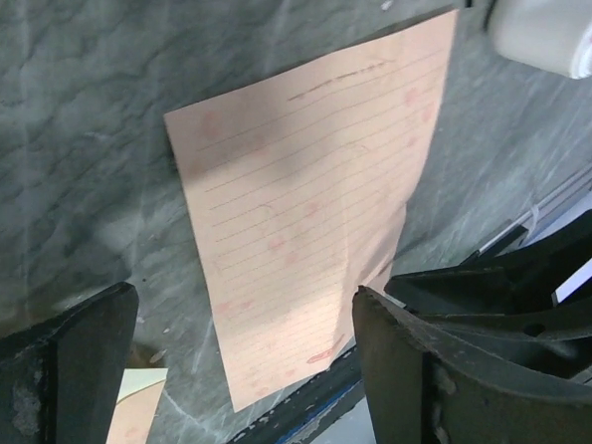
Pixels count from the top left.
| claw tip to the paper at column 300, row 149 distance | 6 cm. |
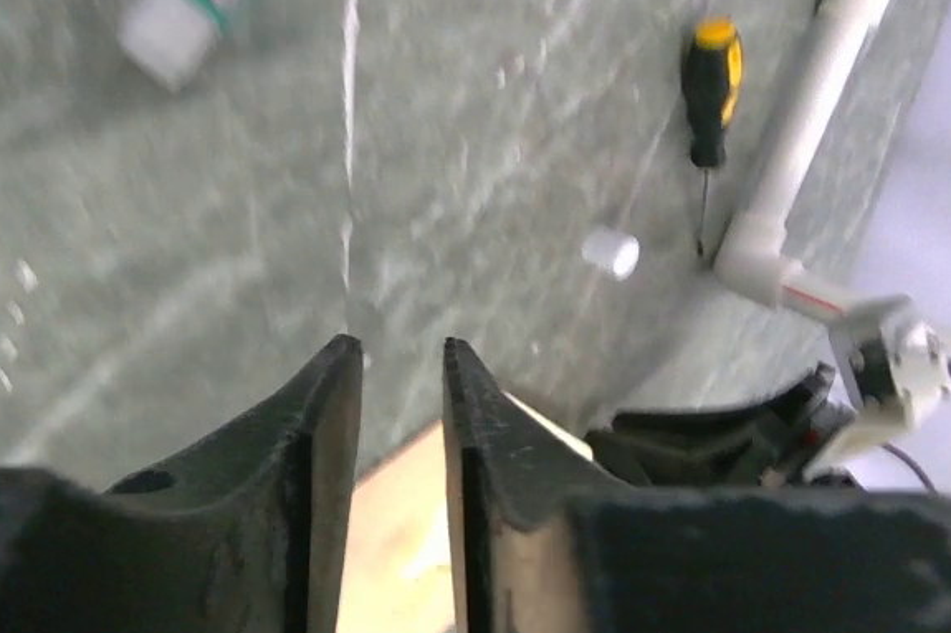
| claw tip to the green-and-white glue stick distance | 11 cm. |
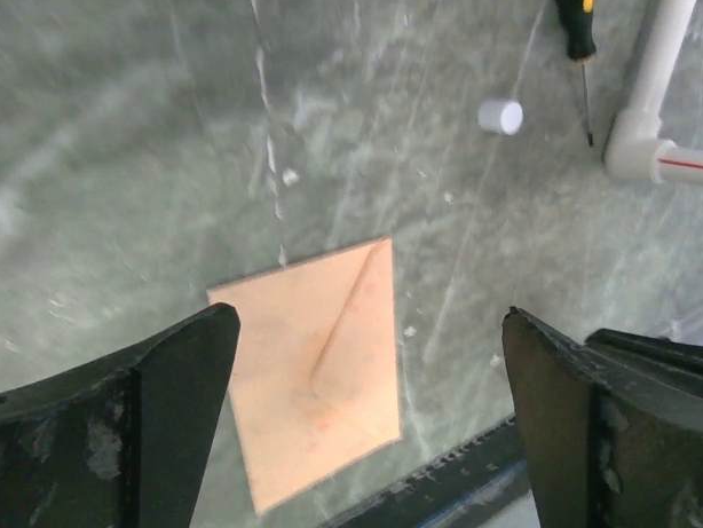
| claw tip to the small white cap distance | 20 cm. |
